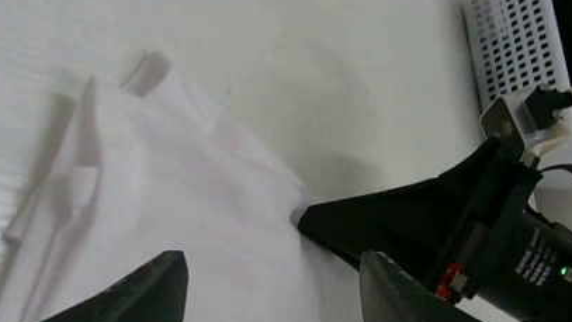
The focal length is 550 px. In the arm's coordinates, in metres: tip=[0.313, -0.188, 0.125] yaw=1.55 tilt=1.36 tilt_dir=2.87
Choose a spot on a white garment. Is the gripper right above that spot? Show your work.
White garment: pixel (155, 173)
Where the gripper would land: (61, 312)
Offset right in the picture: about 0.024 m
Offset up in the picture: about 0.064 m
Picture right, in the arm's axes = (cos(yaw), sin(yaw)) = (cos(1.55), sin(1.55)) = (0.021, 1.000)
Picture up, in the arm's axes = (-sin(yaw), cos(yaw)) = (-1.000, 0.021)
Move = offset right * picture right + offset up * picture up = 0.024 * (0.021, 1.000) + 0.064 * (-1.000, 0.021) = (-0.063, 0.025) m
New position = tip + move = (0.313, -0.188) + (-0.063, 0.025) = (0.250, -0.163) m
Distance to move = sqrt((-0.063)^2 + 0.025^2) = 0.068 m
Lined up (within 0.02 m)? 0.068 >= 0.02, so no
